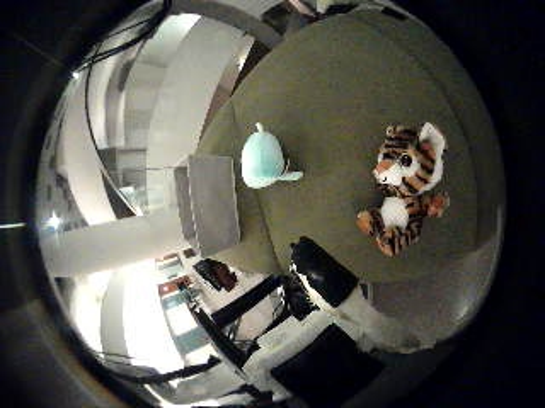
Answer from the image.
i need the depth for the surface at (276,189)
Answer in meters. 0.343
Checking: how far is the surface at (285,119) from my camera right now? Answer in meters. 0.292
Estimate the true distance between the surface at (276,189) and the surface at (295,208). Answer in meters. 0.073
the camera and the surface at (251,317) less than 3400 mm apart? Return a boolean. true
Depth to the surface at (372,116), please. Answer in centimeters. 16.8
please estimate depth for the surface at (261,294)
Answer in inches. 17.0
